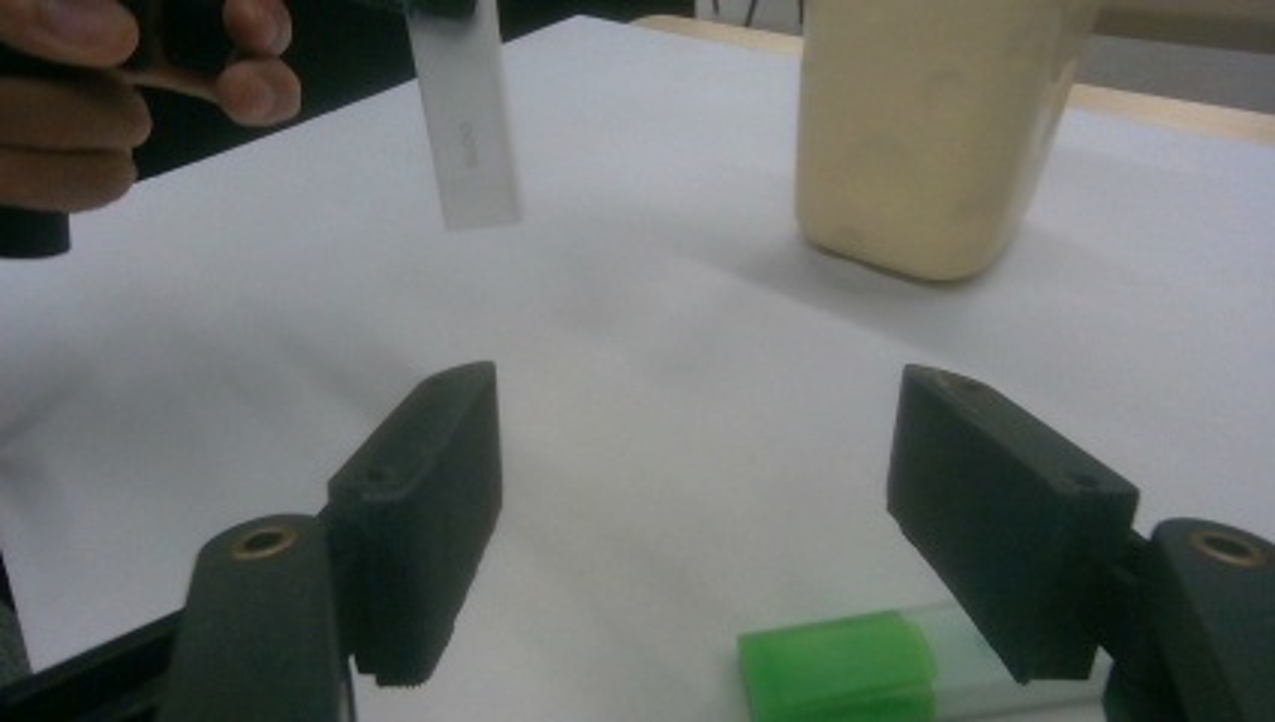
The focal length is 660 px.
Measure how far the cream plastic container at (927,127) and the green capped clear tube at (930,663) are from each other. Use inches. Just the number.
7
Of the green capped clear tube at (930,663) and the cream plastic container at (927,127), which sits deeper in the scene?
cream plastic container
